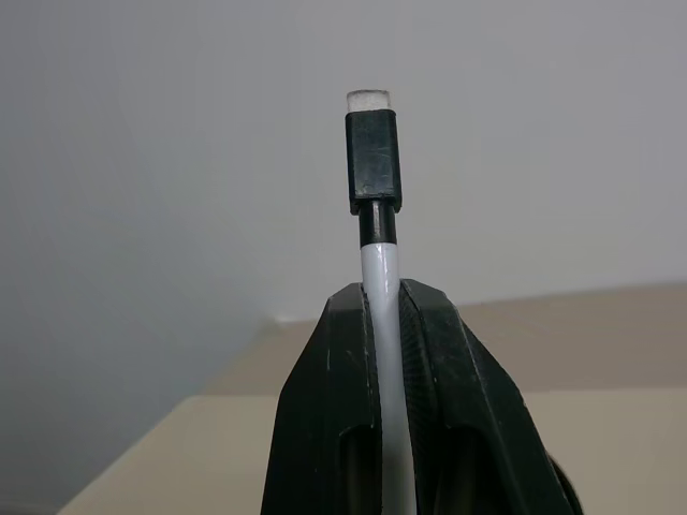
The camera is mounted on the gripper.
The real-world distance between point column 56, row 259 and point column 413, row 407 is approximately 86.0 centimetres.
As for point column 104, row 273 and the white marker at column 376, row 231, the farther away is point column 104, row 273.
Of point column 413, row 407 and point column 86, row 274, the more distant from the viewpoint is point column 86, row 274.
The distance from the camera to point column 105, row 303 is 75.6 centimetres.
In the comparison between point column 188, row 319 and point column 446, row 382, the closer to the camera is point column 446, row 382.
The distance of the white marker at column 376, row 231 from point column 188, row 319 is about 70.4 centimetres.
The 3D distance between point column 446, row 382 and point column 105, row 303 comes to 82.6 centimetres.
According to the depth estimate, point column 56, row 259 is 75.0 centimetres from the camera.
